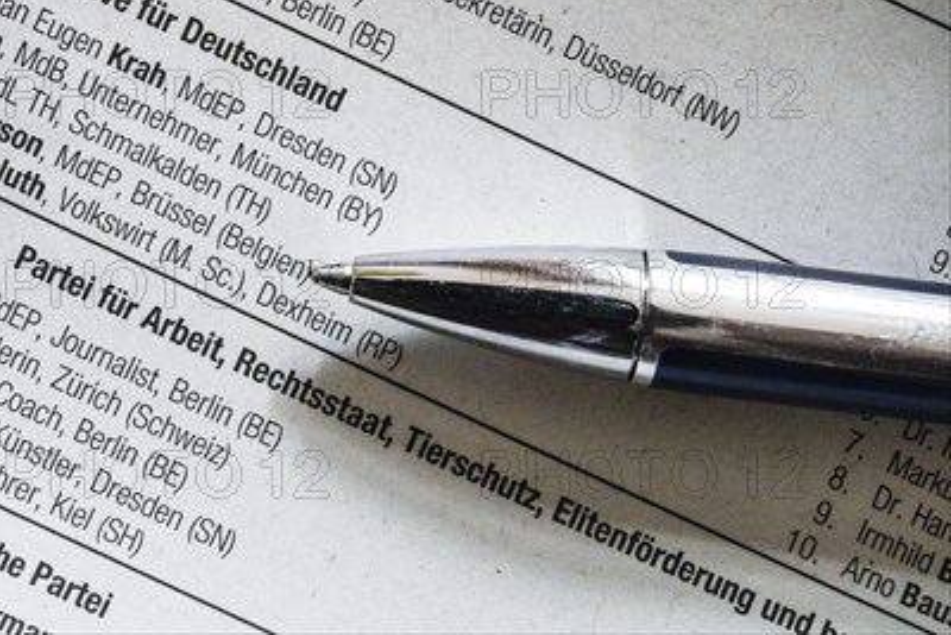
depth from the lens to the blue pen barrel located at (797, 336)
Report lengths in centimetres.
19.0
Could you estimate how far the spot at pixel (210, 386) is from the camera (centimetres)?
19.7
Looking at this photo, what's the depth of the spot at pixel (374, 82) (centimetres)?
19.8
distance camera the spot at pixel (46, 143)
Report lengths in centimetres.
19.8
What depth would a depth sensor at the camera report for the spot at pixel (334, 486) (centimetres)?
19.8
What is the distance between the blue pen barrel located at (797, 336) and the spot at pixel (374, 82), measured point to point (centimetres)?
3.8
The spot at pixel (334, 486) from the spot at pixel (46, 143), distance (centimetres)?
3.5
